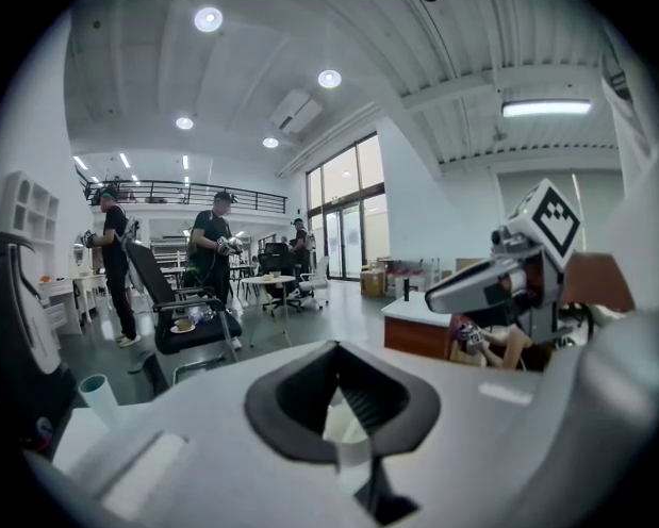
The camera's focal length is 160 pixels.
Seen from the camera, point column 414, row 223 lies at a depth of 303.2cm.
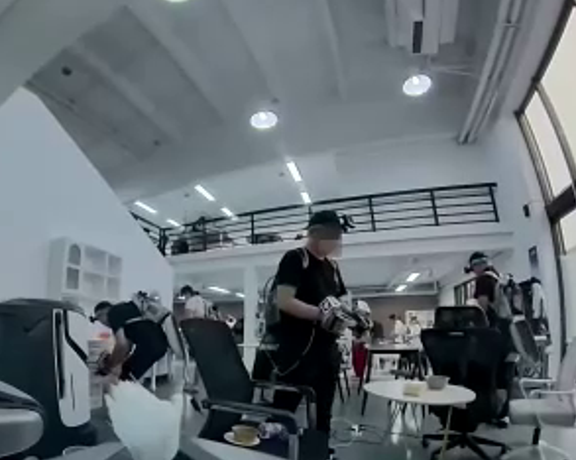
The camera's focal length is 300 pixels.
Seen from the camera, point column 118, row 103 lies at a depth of 535.7cm.
